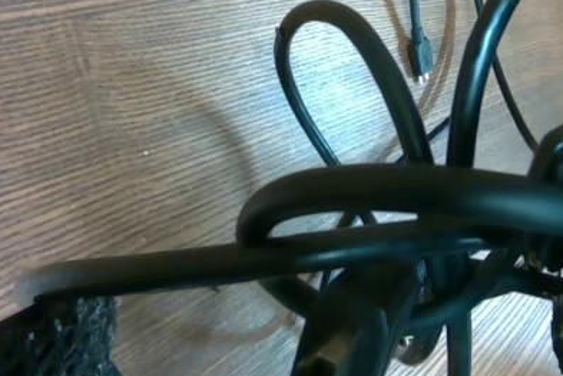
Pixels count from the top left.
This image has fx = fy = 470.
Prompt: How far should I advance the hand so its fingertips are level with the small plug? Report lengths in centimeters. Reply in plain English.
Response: The forward offset of the small plug from the gripper's fingertips along the approach axis is 21.6 cm.

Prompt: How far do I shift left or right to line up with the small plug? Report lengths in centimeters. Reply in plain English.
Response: The TCP must translate sideways to align with the small plug, by 4.8 cm to the right.

